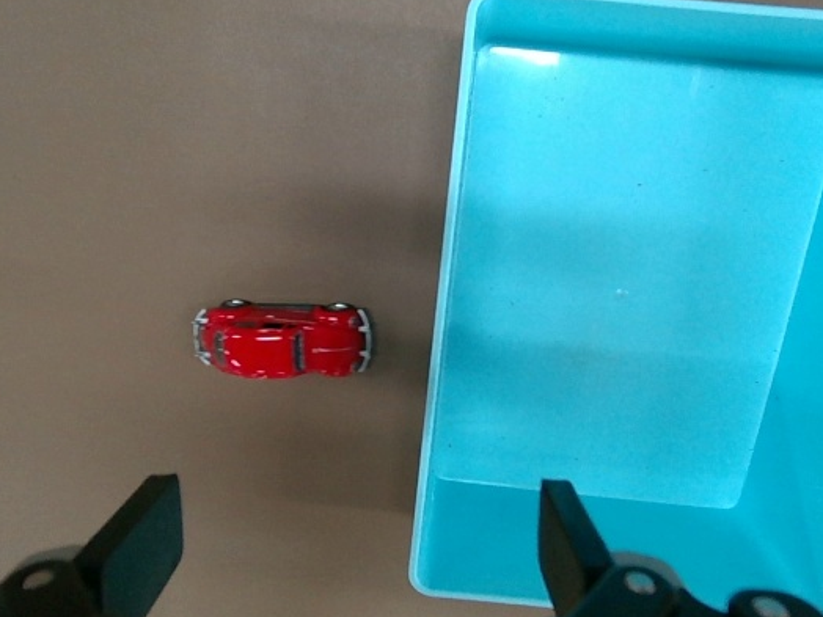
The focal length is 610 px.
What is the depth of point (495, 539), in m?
0.379
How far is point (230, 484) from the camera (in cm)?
44.4
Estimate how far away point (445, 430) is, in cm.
42.4
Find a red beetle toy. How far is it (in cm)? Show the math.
Location: (285, 343)
Endpoints: (193, 339), (373, 339)
Span in the image = 373 - 193 = 180 px
Actual span ≈ 11.9 cm
Distance = focal length × actual span / span in the image = 610 × 11.9 / 180 = 40.3 cm
